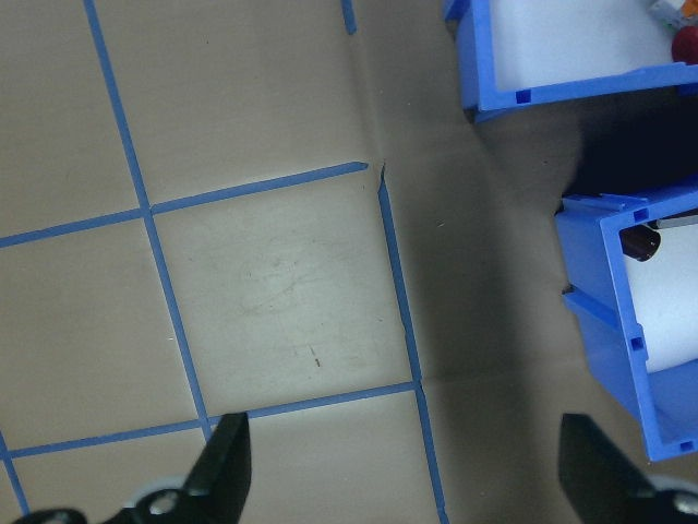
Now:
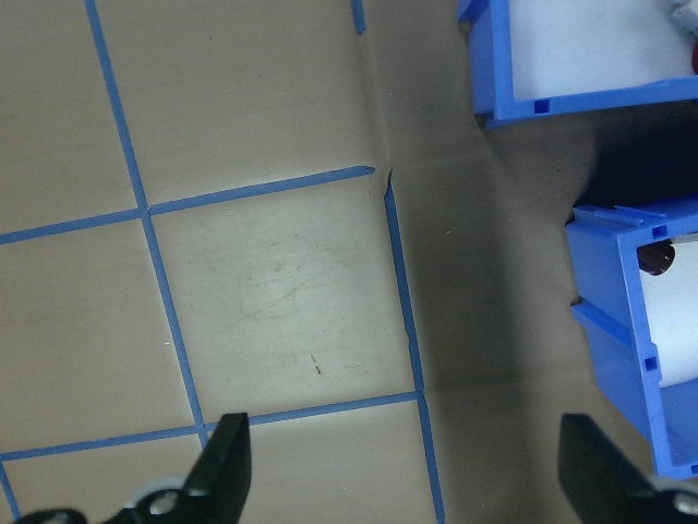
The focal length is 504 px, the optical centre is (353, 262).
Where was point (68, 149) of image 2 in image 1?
[72, 151]
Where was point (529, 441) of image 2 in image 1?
[526, 429]
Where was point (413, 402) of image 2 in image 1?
[411, 392]
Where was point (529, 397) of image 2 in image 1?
[525, 385]
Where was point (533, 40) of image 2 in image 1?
[518, 37]
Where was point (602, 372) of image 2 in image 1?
[595, 358]
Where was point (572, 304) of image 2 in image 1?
[563, 292]
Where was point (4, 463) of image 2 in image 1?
[13, 460]
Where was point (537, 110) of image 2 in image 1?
[518, 100]
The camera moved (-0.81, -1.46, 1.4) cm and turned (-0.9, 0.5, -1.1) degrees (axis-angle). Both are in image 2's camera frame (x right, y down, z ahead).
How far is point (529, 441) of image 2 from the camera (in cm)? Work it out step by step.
In image 1: (526, 429)
Lens distortion: small
Corrected for the turn = (526, 429) rotated by (0.9, -0.5, 1.1) degrees = (517, 423)
Parallax in y = 423 - 441 = -18 px
Pixels from centre = 423 - 262 = 161 px
Depth = (focal length * move down - pixels from centre * move ahead) / parallax = (504 * (-1.46) - 161 * 1.4) / (-18) = (-735.84 - 225.4) / (-18) = -961.24 / (-18) = 53.4 cm
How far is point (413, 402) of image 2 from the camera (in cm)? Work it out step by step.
In image 1: (411, 392)
Lens distortion: small
Corrected for the turn = (411, 392) rotated by (0.9, -0.5, 1.1) degrees = (404, 385)
Parallax in y = 385 - 402 = -17 px
Pixels from centre = 385 - 262 = 123 px
Depth = (focal length * move down - pixels from centre * move ahead) / parallax = (504 * (-1.46) - 123 * 1.4) / (-17) = (-735.84 - 172.2) / (-17) = -908.04 / (-17) = 53.4 cm
